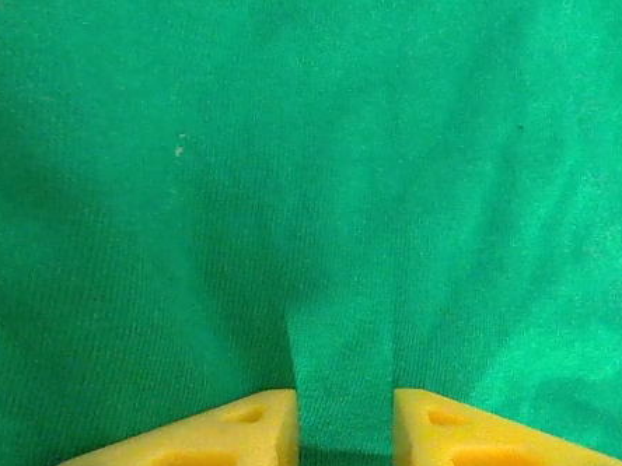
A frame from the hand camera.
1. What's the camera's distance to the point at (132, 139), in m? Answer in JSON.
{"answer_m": 0.088}
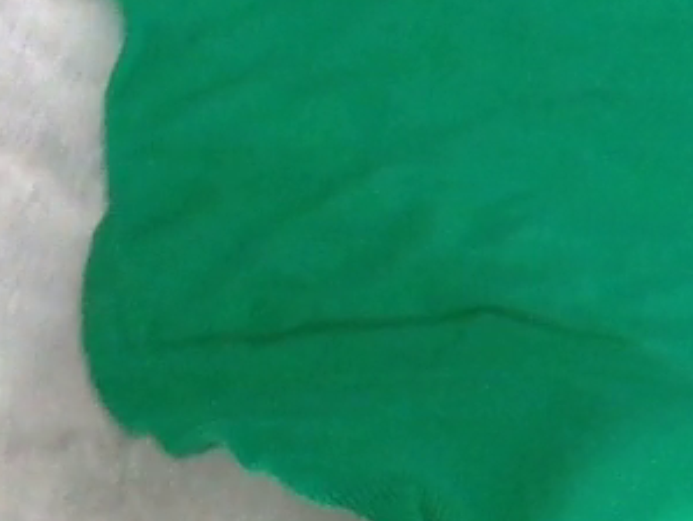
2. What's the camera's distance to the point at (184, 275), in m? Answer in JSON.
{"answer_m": 0.263}
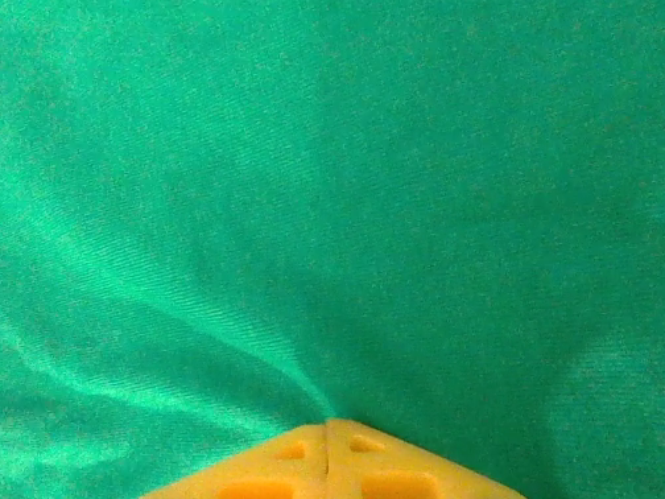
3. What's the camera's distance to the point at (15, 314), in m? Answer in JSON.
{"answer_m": 0.139}
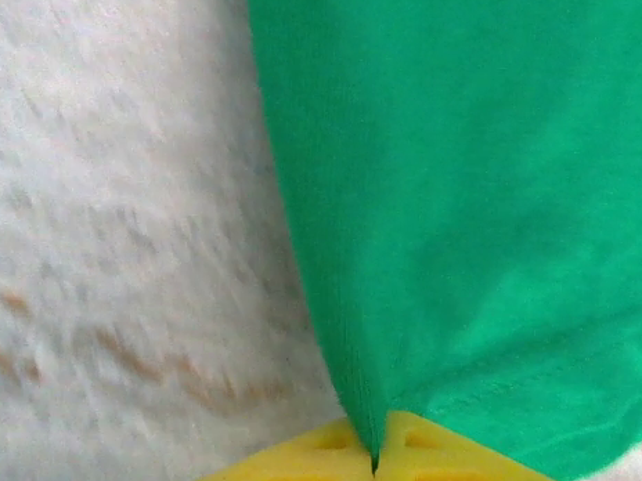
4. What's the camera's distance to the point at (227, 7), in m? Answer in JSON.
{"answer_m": 0.086}
